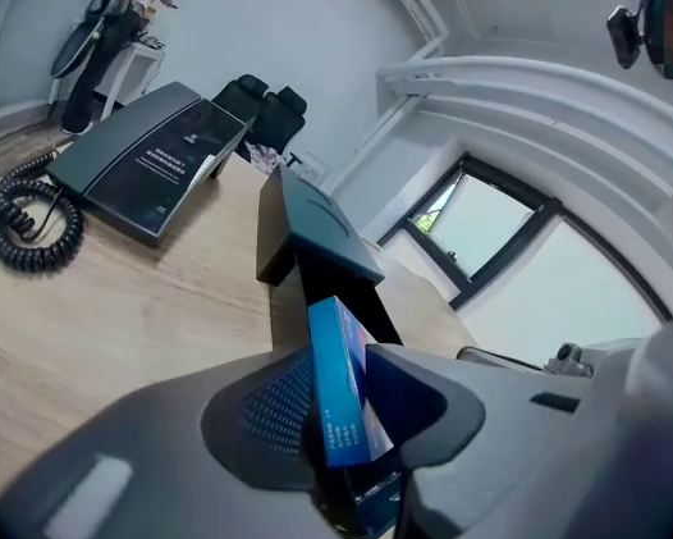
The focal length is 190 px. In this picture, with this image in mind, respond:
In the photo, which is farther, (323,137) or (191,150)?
(323,137)

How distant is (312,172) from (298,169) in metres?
0.40

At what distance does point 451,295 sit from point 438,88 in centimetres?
178.5

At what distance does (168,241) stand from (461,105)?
2169mm

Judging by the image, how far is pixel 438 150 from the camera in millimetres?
1372

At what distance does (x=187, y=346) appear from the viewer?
0.11 meters

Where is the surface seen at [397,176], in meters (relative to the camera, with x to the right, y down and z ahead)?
(0.575, -0.883, 1.653)

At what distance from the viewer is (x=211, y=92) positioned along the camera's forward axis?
126.9cm

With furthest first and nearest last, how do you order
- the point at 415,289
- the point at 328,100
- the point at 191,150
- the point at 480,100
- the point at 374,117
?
the point at 374,117, the point at 328,100, the point at 480,100, the point at 415,289, the point at 191,150

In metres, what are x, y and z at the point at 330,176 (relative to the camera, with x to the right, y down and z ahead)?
(-0.075, -1.119, 2.154)

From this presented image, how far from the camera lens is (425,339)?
1.287 feet

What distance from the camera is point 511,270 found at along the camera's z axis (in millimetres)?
1061

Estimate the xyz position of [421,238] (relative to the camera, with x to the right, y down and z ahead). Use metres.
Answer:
(0.763, -0.270, 1.625)

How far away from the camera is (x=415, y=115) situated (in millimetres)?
1727

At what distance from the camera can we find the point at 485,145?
43.35 inches

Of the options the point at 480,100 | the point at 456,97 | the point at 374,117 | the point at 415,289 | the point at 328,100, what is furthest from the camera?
the point at 374,117

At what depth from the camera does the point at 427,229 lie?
185.8 cm

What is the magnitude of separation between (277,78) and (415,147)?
1.59m

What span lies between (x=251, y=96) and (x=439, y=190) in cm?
199.8

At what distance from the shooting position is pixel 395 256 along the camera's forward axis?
1817 millimetres

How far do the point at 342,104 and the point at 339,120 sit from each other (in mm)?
198

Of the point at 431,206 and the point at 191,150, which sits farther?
the point at 431,206
